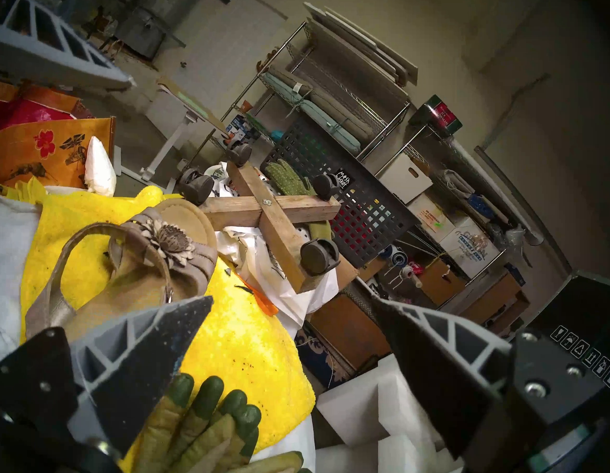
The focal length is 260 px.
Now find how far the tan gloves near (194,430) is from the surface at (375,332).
172.9 centimetres
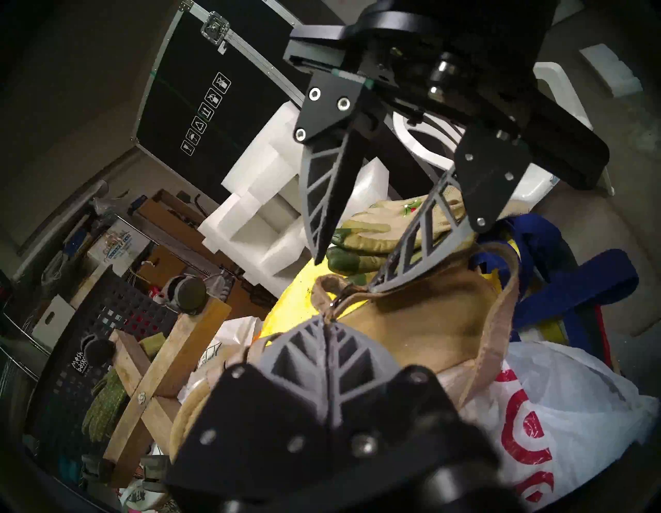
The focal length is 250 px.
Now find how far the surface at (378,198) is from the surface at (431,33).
79.0 centimetres
